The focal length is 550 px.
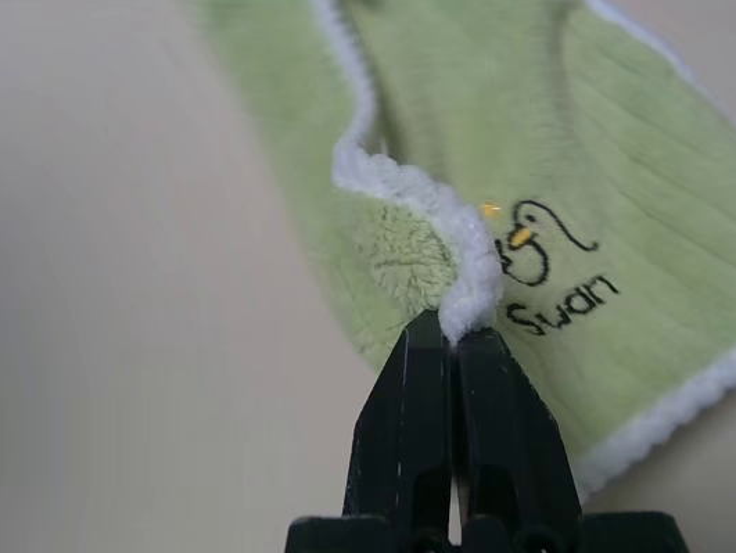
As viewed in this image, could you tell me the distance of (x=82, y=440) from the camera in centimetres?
20.4

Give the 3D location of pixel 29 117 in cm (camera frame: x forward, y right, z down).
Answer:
(27.2, -16.4, -7.7)

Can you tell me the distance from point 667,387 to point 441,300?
0.083 metres

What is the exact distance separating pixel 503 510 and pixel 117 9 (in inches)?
12.39

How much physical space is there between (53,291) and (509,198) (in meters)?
0.188

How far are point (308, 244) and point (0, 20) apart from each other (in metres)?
0.230

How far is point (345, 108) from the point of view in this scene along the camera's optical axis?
0.750 ft

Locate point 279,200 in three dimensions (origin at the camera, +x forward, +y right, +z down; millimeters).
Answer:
(231, -36, -32)

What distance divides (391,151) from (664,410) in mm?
134

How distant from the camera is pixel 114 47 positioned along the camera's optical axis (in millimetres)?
282

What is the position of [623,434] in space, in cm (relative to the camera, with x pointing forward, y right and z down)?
(15.1, 7.2, 4.5)

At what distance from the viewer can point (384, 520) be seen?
6.7cm

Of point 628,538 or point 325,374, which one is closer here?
point 628,538

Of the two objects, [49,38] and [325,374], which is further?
[49,38]

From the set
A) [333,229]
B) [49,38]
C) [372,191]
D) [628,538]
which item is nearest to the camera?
[628,538]

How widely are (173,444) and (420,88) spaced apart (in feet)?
0.557

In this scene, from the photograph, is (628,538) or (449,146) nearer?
(628,538)

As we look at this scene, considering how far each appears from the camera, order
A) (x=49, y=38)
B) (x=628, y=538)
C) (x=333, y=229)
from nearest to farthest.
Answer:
(x=628, y=538), (x=333, y=229), (x=49, y=38)

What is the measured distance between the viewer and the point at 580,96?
21.8 centimetres

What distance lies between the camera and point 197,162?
0.245m

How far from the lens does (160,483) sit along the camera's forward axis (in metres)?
0.194

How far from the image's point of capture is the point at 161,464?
196 millimetres

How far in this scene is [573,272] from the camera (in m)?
0.173
